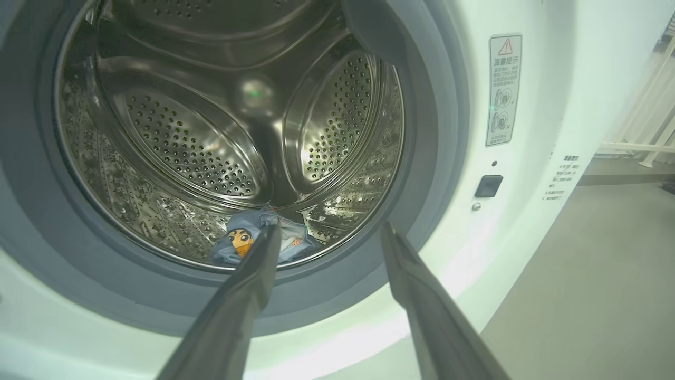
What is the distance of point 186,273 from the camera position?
0.912 ft

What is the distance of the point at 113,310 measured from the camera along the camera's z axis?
7.86 inches

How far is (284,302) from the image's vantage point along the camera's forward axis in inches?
10.63

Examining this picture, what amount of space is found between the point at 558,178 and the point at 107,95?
2.100ft

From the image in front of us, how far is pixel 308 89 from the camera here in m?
0.48

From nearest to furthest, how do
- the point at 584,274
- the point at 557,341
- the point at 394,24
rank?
1. the point at 394,24
2. the point at 557,341
3. the point at 584,274

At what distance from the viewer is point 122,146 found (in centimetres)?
45.0

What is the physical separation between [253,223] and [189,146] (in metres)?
0.29

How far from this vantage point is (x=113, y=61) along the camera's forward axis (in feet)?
1.27

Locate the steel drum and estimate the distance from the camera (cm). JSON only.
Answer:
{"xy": [184, 148], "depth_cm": 50.7}

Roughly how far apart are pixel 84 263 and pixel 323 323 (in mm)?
221

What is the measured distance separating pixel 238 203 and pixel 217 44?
1.070 feet

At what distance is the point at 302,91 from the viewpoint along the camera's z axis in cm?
47.9

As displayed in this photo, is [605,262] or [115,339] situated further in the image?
[605,262]

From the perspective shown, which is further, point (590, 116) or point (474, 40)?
point (590, 116)

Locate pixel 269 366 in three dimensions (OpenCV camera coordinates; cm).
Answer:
(-8.1, 19.0, 29.6)

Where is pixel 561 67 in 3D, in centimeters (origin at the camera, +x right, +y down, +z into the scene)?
(15.8, -9.6, 17.4)

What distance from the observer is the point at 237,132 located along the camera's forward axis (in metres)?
0.50
